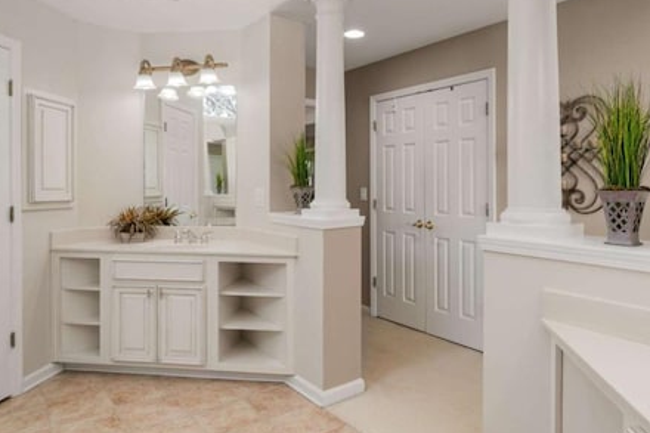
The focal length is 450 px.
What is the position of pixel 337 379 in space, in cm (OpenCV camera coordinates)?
(8, 94, 266)

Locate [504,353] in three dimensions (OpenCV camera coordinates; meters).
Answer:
(0.67, 0.51, 1.66)

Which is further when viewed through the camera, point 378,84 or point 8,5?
point 378,84

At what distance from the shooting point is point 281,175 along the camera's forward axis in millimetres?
3045

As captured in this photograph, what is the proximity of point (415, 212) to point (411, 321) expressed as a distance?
3.18 ft

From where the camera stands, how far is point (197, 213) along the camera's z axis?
11.3 ft

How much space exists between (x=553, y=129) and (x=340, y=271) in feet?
4.64

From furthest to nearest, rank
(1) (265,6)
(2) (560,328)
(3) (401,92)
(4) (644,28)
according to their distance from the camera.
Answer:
(3) (401,92) → (1) (265,6) → (4) (644,28) → (2) (560,328)

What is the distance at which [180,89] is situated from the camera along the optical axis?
344 cm

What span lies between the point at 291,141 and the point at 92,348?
1946mm

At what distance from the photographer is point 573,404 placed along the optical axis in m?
1.39

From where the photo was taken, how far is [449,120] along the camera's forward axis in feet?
11.8

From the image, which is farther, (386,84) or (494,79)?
(386,84)

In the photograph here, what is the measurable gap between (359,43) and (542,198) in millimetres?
2511

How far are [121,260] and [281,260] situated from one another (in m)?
1.05

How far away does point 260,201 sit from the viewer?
311cm

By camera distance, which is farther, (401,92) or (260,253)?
(401,92)

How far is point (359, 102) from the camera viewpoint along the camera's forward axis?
4478mm

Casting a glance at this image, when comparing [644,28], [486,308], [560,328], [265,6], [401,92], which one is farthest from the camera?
[401,92]

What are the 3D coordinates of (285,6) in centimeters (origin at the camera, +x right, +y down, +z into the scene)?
(-24, -132, 286)

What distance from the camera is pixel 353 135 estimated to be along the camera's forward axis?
4.55m

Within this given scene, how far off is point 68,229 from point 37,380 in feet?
3.16

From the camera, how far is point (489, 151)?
3.31m
